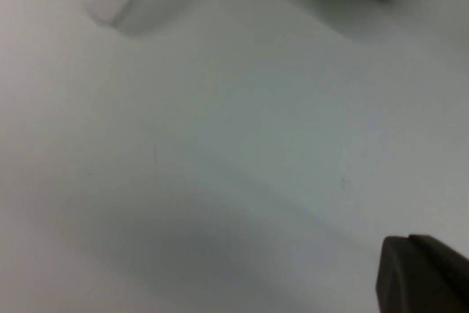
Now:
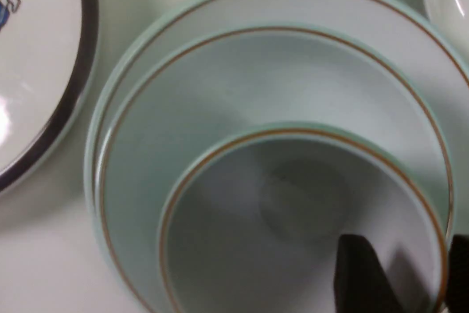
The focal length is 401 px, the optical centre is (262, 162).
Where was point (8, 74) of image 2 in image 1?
out of view
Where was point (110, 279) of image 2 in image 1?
out of view
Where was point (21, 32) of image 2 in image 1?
out of view
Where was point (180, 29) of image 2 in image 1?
out of view
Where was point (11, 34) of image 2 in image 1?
out of view
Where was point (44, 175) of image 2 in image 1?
out of view
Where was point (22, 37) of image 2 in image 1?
out of view
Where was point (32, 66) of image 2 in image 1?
out of view
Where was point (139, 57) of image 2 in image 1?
out of view
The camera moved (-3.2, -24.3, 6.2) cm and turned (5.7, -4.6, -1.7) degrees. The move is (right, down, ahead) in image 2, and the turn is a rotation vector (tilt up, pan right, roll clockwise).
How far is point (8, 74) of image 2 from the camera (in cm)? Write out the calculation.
Match in image 1: out of view, so can't triangulate
Depth ≈ 19.3 cm
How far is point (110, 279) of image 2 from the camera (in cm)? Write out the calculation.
Match in image 1: out of view, so can't triangulate
Depth ≈ 19.3 cm
